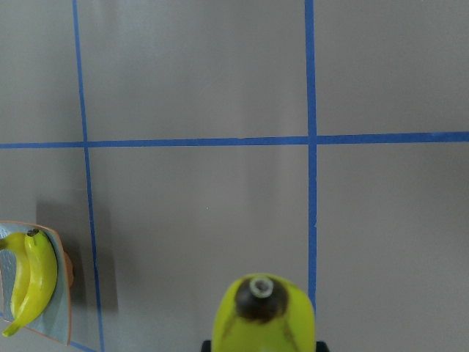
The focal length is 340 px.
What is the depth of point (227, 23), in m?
0.437
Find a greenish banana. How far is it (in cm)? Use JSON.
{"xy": [264, 314], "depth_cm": 12.8}
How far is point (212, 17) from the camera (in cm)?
44.6
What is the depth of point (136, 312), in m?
0.581
